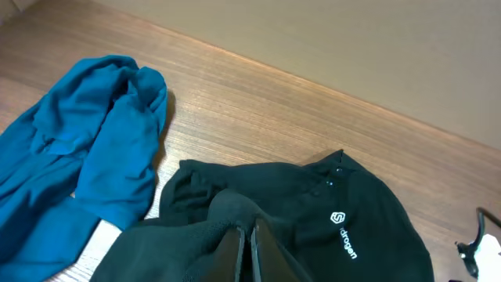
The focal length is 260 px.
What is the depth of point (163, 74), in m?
0.544
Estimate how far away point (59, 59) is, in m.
0.525
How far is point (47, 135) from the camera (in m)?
0.409
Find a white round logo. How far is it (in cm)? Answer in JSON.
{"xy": [338, 215], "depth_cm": 40.7}
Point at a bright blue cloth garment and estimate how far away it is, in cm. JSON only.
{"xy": [79, 145], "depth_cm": 39.3}
